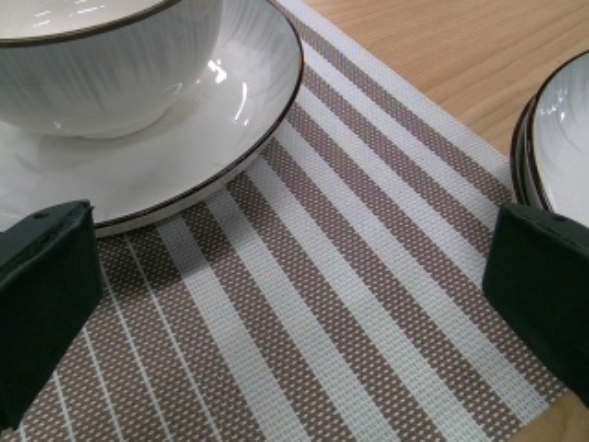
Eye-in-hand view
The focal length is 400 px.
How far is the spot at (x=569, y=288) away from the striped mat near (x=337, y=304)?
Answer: About 8 centimeters apart.
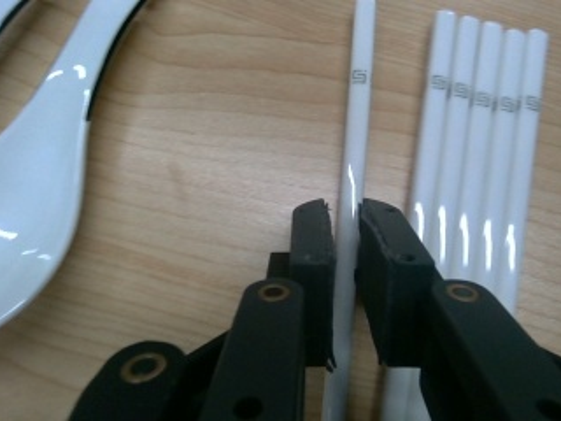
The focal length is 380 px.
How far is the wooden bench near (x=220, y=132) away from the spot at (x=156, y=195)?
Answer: About 3 centimeters apart.
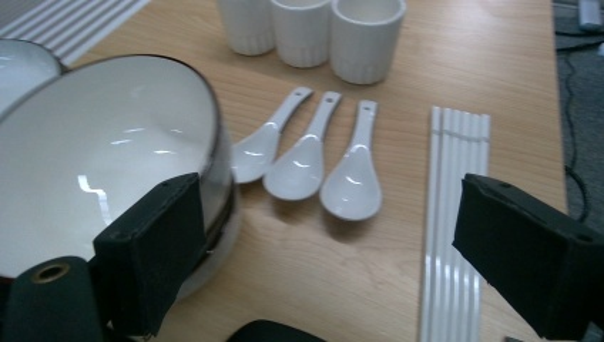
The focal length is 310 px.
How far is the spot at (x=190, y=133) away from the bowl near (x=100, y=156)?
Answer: About 5 centimeters apart.
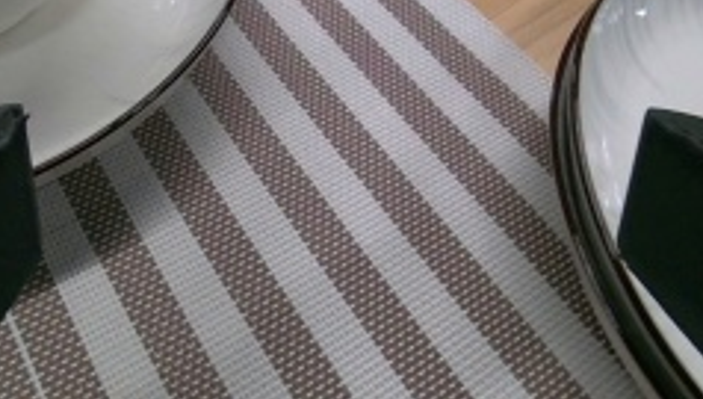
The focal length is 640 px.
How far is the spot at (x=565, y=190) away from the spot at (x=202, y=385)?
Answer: About 9 centimeters apart.
